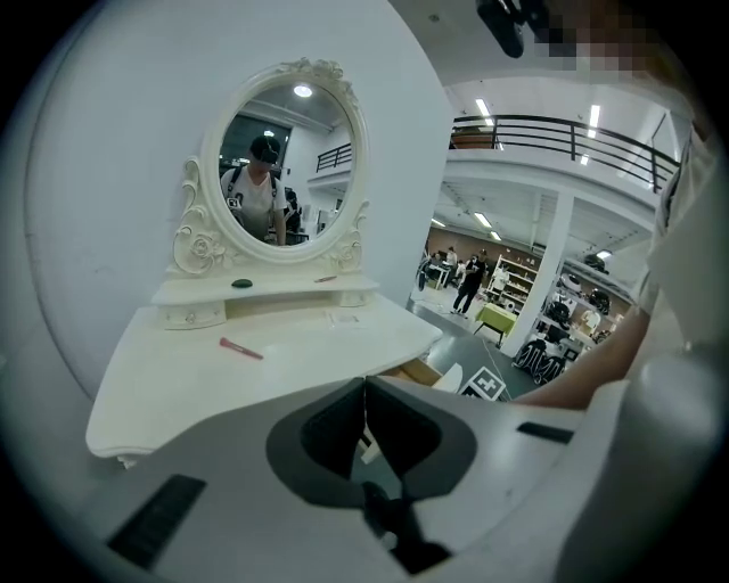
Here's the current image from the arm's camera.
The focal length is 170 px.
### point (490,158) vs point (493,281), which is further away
Point (493,281)

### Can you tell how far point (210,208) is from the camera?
0.34 m

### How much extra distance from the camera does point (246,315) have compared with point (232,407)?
0.24 m

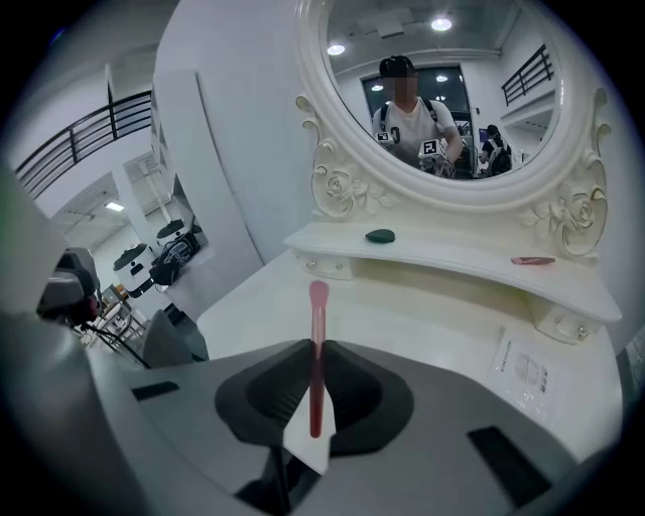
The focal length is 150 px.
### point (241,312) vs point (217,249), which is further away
Point (217,249)

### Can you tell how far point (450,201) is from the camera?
0.20 m

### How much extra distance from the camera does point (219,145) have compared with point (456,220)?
0.39 m

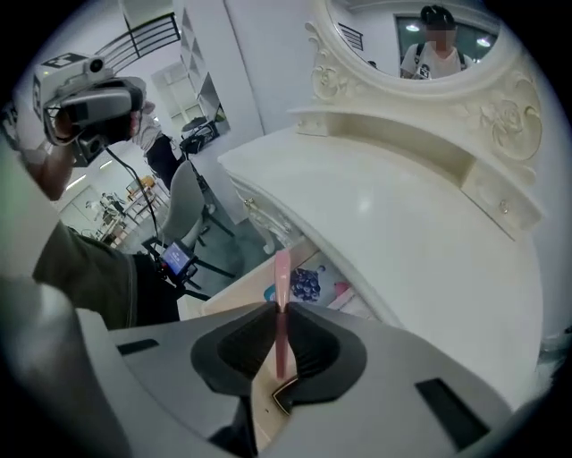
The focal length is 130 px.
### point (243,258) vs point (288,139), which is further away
Point (243,258)

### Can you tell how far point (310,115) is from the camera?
0.34 m

